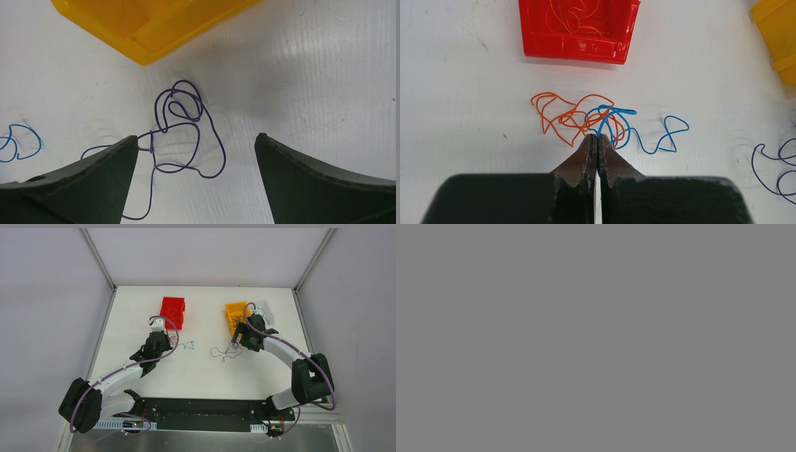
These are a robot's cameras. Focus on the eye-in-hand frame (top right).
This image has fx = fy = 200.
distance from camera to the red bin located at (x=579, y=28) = 269 millimetres
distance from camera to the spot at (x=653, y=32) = 305 millimetres
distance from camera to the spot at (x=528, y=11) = 213 millimetres
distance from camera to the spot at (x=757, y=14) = 332 millimetres
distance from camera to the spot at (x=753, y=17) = 339 millimetres
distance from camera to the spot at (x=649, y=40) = 300 millimetres
